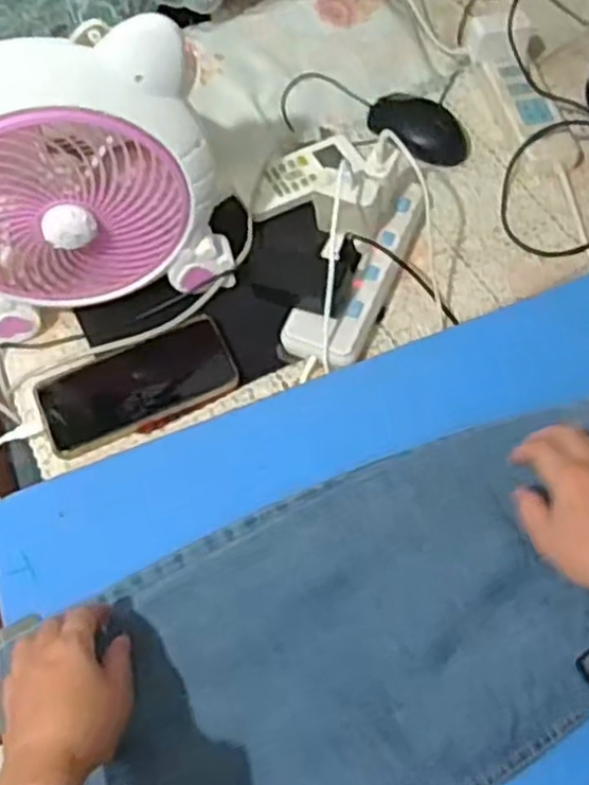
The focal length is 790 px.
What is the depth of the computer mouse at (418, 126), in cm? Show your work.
Endpoints: (372, 103), (466, 160)
Physical span ≈ 11.4 cm
Apparent span = sqrt((466 - 372)^2 + (160 - 103)^2) = 110 px
Distance = focal length * physical span / apparent span = 790 * 11.4 / 110 = 81.9 cm
